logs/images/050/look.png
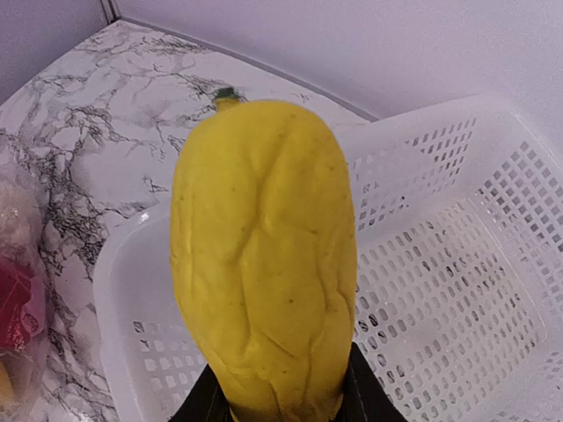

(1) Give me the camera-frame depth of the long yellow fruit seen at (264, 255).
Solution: 0.054 m
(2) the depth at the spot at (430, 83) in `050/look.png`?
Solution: 0.266 m
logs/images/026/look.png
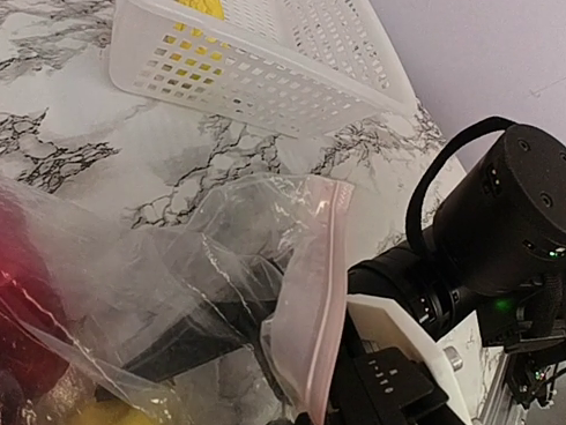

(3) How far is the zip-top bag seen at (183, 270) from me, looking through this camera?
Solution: 0.230 m
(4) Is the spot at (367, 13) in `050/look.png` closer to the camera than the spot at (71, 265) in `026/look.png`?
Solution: No
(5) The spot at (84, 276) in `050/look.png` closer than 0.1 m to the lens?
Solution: No
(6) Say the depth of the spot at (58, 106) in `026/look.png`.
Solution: 0.226 m
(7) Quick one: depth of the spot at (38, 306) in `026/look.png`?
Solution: 0.180 m
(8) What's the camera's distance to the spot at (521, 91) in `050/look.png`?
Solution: 0.200 m
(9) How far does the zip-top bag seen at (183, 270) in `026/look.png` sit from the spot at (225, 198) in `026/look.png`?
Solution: 0.065 m
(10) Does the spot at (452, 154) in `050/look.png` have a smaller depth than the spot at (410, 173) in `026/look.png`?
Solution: Yes
